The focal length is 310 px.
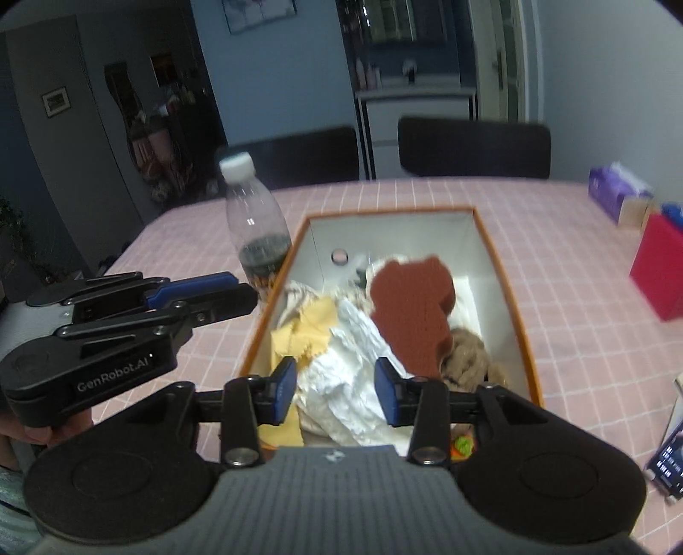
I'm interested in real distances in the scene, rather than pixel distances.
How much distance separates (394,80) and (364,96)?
509 millimetres

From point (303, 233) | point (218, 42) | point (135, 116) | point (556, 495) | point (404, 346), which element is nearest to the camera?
point (556, 495)

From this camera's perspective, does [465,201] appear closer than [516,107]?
Yes

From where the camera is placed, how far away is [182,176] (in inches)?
109.22

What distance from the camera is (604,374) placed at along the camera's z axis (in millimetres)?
270

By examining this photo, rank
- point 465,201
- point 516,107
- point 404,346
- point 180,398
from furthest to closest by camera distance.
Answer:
point 516,107 → point 465,201 → point 404,346 → point 180,398

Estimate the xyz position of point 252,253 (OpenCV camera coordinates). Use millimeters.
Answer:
(-88, -37, 333)

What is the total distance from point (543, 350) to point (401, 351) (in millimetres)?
210

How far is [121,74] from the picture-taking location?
198.1cm

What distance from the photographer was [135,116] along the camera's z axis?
2.31 meters

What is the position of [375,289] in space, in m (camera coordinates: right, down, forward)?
(0.037, 0.001, 0.300)

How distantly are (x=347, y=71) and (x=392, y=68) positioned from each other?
62.8cm

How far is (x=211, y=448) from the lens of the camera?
0.985 ft

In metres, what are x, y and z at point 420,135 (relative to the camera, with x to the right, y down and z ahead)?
(0.221, -0.398, 0.752)

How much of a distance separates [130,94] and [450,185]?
3.14 meters

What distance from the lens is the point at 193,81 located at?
9.958ft

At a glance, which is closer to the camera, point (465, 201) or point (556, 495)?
point (556, 495)

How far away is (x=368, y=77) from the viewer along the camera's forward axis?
1993 mm

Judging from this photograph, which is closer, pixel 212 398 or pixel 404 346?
pixel 212 398

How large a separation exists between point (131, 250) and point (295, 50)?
1.60 metres

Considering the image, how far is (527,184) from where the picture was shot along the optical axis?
0.64 meters

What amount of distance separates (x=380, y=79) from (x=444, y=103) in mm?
643

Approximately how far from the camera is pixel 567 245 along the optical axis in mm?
454
